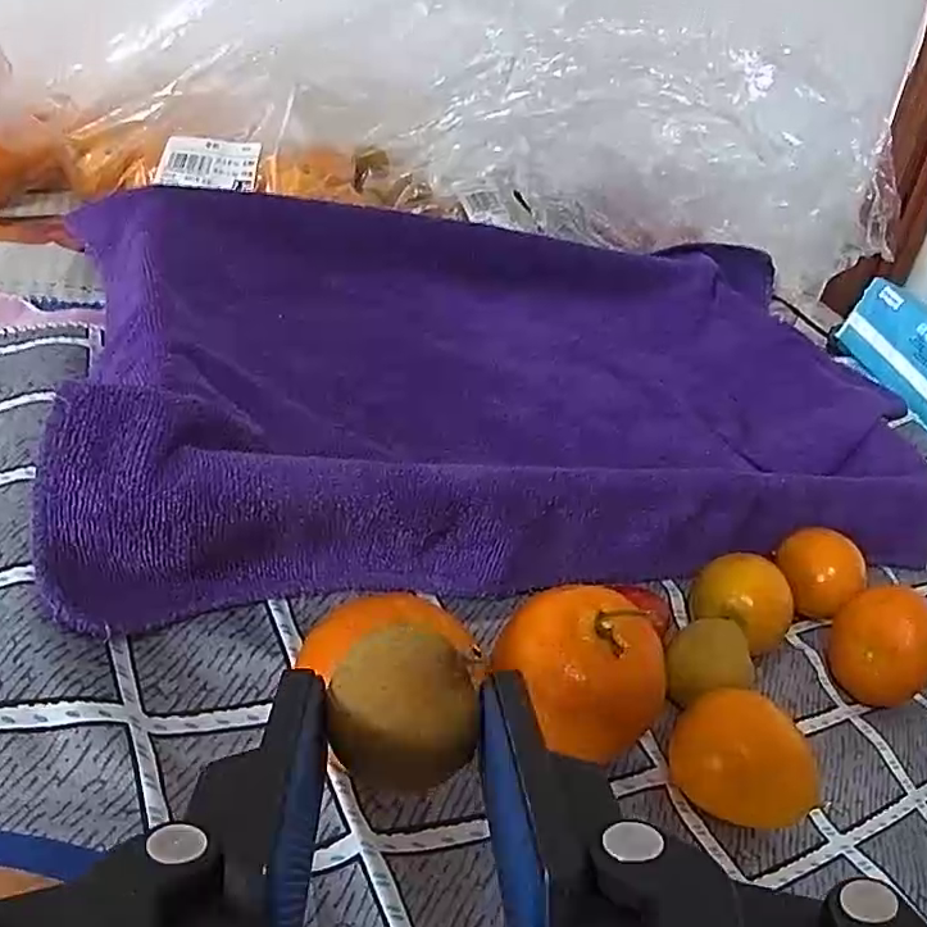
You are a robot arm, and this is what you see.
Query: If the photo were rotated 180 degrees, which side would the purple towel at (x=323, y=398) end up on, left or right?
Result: Right
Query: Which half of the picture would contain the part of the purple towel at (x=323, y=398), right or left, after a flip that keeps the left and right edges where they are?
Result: Left
